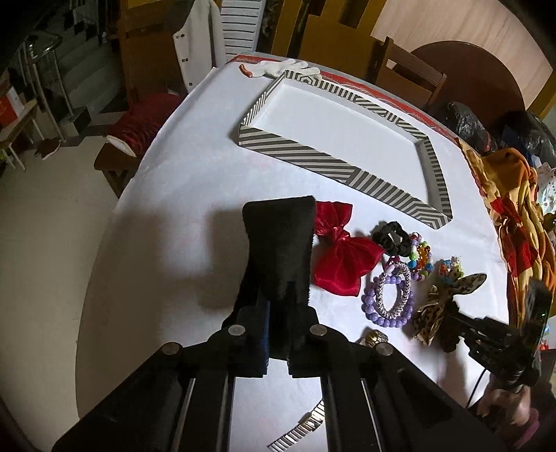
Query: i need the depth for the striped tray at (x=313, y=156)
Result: Approx. 9.4 in.
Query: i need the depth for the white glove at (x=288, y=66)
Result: Approx. 15.6 in.
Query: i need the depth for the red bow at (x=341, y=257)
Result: Approx. 7.7 in.
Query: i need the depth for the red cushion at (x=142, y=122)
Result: Approx. 26.0 in.
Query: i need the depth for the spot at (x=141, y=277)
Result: Approx. 6.6 in.
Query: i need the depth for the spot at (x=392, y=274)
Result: Approx. 8.7 in.
